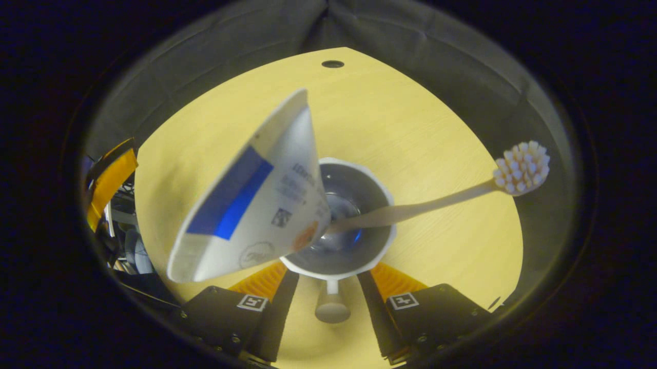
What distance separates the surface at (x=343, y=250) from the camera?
Roughly 6.7 in.
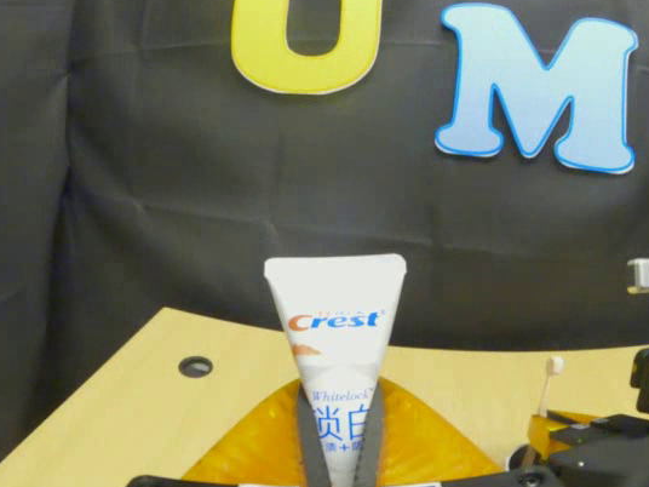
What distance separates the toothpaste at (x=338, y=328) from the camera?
Roughly 4.6 in.
